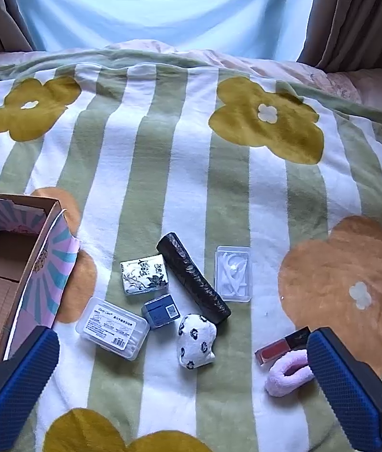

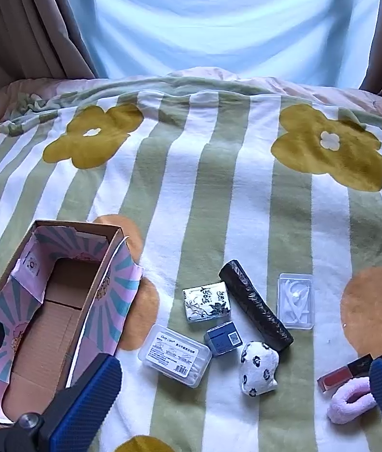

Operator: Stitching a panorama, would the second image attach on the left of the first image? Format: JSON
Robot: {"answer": "yes"}
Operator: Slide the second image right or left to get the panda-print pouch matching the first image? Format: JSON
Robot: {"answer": "left"}
